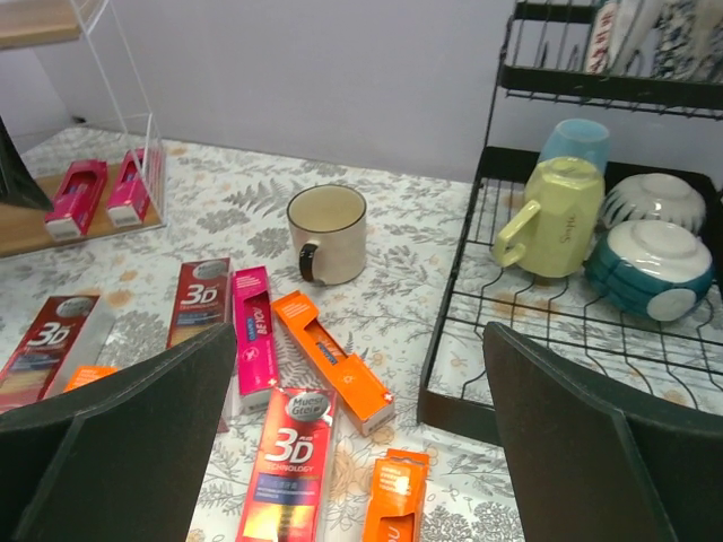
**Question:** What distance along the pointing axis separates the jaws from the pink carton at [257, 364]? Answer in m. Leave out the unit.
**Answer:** 0.120

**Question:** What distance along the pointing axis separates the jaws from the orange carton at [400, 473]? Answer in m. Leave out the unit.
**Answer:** 0.022

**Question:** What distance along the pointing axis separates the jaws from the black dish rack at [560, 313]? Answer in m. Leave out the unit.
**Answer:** 0.193

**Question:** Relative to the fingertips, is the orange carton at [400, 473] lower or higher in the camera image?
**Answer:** Lower.

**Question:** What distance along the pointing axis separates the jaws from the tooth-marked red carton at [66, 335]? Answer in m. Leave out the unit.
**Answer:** 0.151

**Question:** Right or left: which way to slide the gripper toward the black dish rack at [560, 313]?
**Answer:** right

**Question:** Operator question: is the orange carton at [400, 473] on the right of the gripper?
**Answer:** Yes.

